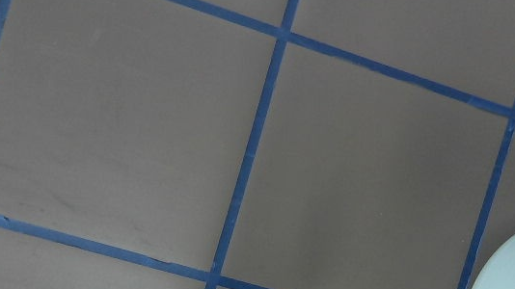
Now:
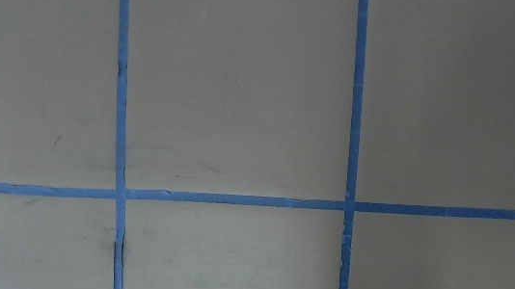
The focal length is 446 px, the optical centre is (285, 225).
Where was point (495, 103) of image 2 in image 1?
[380, 207]
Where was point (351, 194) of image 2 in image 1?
[218, 266]
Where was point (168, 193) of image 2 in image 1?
[6, 219]
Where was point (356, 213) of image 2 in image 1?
[218, 288]
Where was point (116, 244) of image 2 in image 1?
out of view
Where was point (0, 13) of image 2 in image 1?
out of view
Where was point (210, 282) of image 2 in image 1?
out of view
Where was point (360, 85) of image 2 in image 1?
[251, 155]
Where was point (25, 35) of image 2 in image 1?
out of view
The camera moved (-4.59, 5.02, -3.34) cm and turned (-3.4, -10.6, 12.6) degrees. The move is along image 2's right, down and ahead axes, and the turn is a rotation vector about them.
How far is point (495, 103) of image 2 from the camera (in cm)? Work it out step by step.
Match in image 1: (380, 207)
Lens distortion: small
With the camera's turn undone = (380, 207) rotated by (3.4, 10.6, -12.6) degrees = (461, 148)
Parallax in y = 148 - 103 = 45 px
Pixels from centre = 148 - 225 = -77 px
Depth = (focal length · move down - pixels from centre · move ahead) / parallax = (446 · 5.02 - (-77) · (-3.34)) / 45 = (2238.92 - 257.18) / 45 = 1981.74 / 45 = 44.0 cm
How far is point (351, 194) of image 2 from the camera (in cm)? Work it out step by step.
Match in image 1: (218, 266)
Lens distortion: small
With the camera's turn undone = (218, 266) rotated by (3.4, 10.6, -12.6) degrees = (308, 244)
Parallax in y = 244 - 194 = 50 px
Pixels from centre = 244 - 225 = 19 px
Depth = (focal length · move down - pixels from centre · move ahead) / parallax = (446 · 5.02 - 19 · (-3.34)) / 50 = (2238.92 - (-63.46)) / 50 = 2302.38 / 50 = 46.0 cm
